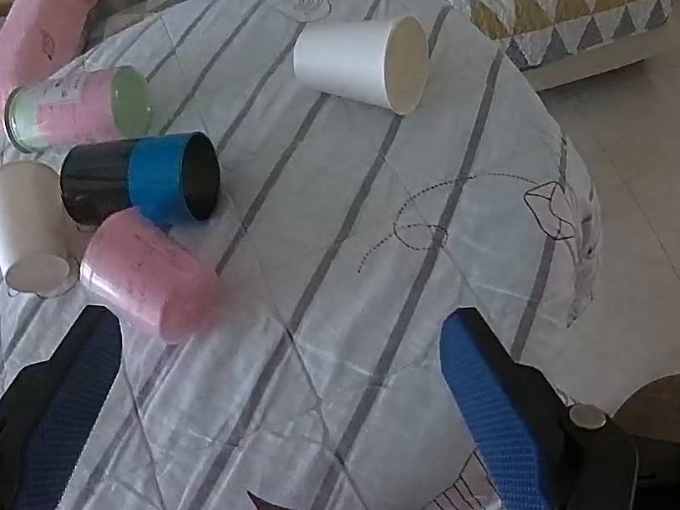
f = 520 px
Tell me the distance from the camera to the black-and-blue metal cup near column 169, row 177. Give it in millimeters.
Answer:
Around 328 millimetres.
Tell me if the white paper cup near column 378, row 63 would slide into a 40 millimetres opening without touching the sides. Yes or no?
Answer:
no
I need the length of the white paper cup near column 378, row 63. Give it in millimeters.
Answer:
About 103 millimetres, I think.
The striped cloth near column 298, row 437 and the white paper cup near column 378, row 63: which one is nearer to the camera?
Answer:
It's the striped cloth.
